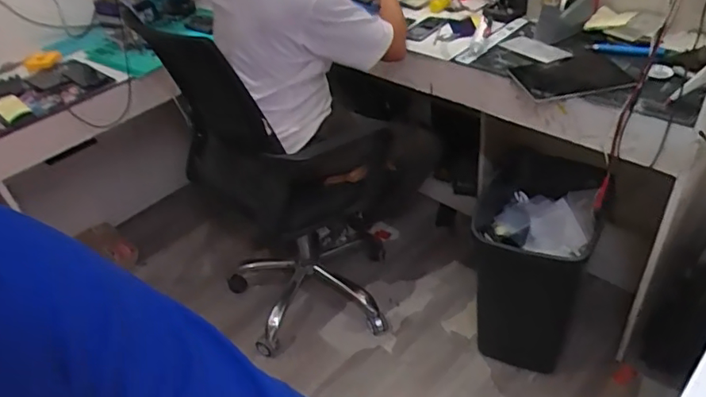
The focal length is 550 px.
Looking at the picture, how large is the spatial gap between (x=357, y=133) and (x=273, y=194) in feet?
0.888

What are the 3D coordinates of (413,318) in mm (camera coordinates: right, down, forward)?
(204, 403, 1853)

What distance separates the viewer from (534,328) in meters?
1.661

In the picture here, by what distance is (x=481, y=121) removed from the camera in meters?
1.850

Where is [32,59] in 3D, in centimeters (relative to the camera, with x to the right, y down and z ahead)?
(-102.5, -44.3, 176.8)

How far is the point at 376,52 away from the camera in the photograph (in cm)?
149.7

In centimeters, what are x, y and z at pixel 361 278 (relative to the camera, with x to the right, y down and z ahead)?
(3.1, 29.2, 202.3)

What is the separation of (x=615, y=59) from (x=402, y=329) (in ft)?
3.350

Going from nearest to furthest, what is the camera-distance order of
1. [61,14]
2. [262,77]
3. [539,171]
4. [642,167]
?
[642,167]
[262,77]
[539,171]
[61,14]

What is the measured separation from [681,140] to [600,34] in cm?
47.6

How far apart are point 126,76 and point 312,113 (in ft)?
1.893

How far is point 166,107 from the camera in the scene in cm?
185.7

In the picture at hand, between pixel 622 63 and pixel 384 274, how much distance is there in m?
1.047

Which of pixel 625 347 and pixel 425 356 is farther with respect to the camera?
pixel 425 356

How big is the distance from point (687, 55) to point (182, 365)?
155.8cm

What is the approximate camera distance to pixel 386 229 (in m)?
2.204

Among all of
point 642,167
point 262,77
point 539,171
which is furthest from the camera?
point 539,171

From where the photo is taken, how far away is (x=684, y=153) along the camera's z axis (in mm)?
1174

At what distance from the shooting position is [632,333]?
151.1 centimetres

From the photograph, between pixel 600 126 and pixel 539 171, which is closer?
pixel 600 126

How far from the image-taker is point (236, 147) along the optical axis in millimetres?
1461

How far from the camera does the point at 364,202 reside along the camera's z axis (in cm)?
153.4

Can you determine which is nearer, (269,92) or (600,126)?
(600,126)
